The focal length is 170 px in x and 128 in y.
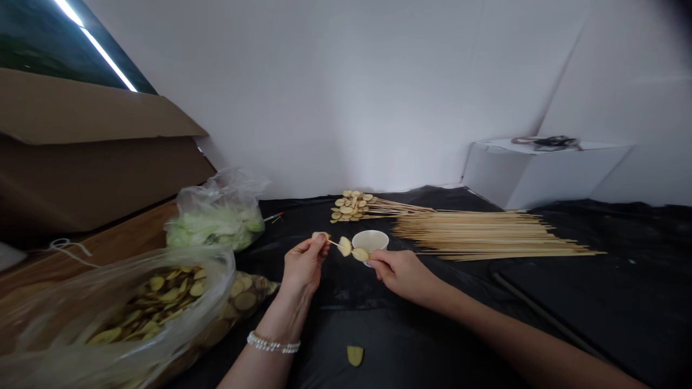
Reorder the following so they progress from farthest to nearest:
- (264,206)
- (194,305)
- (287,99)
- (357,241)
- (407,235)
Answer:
(264,206)
(287,99)
(407,235)
(357,241)
(194,305)

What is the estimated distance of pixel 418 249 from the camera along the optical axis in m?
0.40

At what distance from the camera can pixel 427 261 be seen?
14.23 inches

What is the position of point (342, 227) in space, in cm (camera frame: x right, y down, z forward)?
(-2.8, 12.4, 51.4)

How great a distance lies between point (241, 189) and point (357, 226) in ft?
1.14

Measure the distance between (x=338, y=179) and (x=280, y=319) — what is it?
55.5 centimetres

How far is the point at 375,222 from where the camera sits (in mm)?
522

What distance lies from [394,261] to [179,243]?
43.7 centimetres

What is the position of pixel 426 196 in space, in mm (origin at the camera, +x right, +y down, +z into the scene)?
(278, -3, 632)

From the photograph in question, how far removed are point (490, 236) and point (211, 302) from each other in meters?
0.54

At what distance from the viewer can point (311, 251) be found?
289mm

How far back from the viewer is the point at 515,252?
1.145 ft

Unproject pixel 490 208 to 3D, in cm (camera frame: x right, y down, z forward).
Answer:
(42.7, 4.8, 51.8)

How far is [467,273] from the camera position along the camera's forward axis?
319mm

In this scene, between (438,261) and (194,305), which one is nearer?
(194,305)

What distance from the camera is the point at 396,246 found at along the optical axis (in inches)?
16.11

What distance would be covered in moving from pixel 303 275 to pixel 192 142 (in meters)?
0.63

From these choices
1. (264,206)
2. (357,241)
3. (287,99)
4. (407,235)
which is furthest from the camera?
(264,206)

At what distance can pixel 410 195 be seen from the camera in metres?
0.65

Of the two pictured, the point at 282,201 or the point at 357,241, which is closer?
the point at 357,241

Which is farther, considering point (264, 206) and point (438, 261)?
point (264, 206)

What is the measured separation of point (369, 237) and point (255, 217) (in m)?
0.33

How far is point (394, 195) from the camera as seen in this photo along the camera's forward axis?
66.9 centimetres
